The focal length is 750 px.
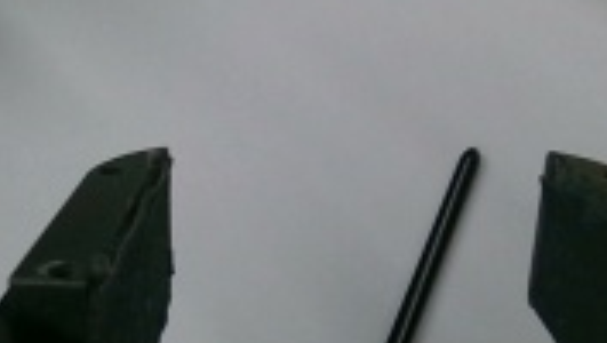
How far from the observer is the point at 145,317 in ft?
0.279

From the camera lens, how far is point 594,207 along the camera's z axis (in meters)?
0.087

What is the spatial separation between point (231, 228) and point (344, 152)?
40 mm

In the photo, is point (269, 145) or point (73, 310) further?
point (269, 145)

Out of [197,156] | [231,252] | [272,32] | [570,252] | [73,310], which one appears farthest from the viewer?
[272,32]

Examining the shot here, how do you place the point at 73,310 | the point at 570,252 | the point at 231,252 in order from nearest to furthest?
the point at 73,310 < the point at 570,252 < the point at 231,252

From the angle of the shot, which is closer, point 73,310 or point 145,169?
point 73,310

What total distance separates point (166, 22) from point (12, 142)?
2.66 inches

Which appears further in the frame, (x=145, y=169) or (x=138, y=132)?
(x=138, y=132)

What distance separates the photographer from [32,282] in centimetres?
6.9

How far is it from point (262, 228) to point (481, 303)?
0.207ft

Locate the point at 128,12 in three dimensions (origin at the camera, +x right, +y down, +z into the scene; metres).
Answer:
(-0.064, -0.059, 0.271)

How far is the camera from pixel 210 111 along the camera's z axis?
0.238 m

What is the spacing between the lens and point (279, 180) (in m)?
0.220

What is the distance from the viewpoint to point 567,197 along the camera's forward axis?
0.303ft

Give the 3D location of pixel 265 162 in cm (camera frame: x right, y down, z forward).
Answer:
(-1.2, -0.3, 22.4)

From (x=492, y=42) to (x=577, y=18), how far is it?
2.7 cm

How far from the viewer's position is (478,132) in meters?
0.217

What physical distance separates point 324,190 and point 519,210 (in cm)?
5.4

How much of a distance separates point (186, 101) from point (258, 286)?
2.83 inches

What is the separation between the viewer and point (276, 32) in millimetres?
252

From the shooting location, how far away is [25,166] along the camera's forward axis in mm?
240

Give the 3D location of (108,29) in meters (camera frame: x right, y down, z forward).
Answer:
(-0.071, -0.052, 0.268)
